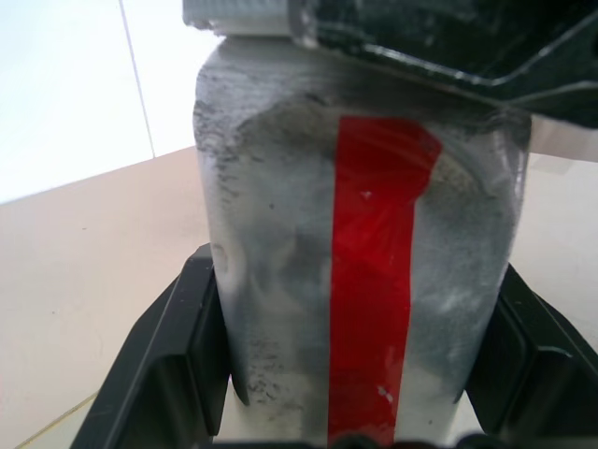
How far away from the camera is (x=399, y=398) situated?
64mm

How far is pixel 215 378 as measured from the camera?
2.59 inches

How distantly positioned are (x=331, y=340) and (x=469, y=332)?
0.02m

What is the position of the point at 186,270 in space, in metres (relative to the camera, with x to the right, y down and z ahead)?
(-0.022, 0.009, 0.072)

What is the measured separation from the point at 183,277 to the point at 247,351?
0.062 ft

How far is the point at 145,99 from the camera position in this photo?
591 millimetres

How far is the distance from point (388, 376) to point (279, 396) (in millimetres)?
20

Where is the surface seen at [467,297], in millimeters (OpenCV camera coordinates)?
(27, 11, 58)

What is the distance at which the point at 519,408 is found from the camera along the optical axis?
0.203ft

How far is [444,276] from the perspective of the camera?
56mm

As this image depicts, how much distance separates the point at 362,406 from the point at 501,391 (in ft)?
0.08

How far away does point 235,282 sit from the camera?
0.06 meters

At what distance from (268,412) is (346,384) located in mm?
18

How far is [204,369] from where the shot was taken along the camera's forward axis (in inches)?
2.37

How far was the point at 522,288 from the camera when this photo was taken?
0.226 ft

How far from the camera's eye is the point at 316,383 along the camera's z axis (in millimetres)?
64

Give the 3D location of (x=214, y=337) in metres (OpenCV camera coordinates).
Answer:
(-0.015, 0.020, 0.065)
